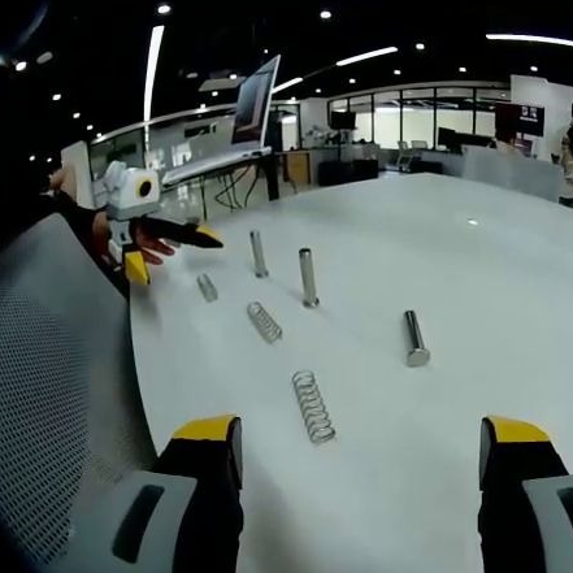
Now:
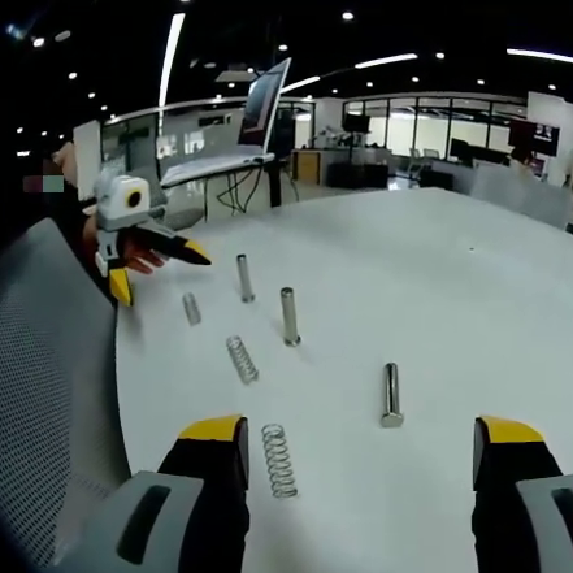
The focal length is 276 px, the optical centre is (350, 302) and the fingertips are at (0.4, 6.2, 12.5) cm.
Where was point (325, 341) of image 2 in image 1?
[342, 301]
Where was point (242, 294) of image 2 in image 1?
[256, 270]
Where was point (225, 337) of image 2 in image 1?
[244, 304]
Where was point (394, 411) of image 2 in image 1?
[420, 347]
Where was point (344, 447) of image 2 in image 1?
[375, 387]
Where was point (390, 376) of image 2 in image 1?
[410, 321]
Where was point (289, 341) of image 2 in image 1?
[308, 302]
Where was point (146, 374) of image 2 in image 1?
[165, 349]
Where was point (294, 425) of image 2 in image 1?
[322, 375]
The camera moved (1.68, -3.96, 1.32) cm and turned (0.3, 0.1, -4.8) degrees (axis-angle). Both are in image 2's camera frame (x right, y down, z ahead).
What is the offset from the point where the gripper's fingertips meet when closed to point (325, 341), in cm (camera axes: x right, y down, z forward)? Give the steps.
Same point in image 1: (342, 301)
Lens distortion: small
Without the rotation = (342, 301) rotated by (-0.3, -0.1, 4.8) degrees = (342, 302)
Parallax in y = 302 - 341 = -39 px
Pixels from centre = 302 - 302 = 0 px
Depth = (focal length * move down - pixels from centre * move ahead) / parallax = (276 * (-3.96) - 0 * 1.32) / (-39) = (-1092.96 - 0) / (-39) = -1092.96 / (-39) = 28.0 cm
Right of the camera = (x - centre x) * depth / focal length = (325 - 350) * 28.0 / 276 = -2.5 cm
Down from the camera = (y - centre y) * depth / focal length = (341 - 302) * 28.0 / 276 = 4.0 cm
Offset = (right, down, depth) - fingertips = (-2.5, 4.0, 28.0) - (0.4, 6.2, 12.5) = (-2.9, -2.2, 15.5) cm
Between the fingers? no
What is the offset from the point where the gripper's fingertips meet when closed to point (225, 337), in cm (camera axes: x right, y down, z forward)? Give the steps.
Same point in image 1: (244, 304)
Lens distortion: too large to triangulate
Depth by eye ~ 27.0 cm
Right of the camera ~ -13.3 cm
Down from the camera ~ 3.7 cm
Offset = (right, down, depth) - fingertips = (-13.3, 3.7, 27.0) - (0.4, 6.2, 12.5) = (-13.7, -2.5, 14.5) cm
Between the fingers? no
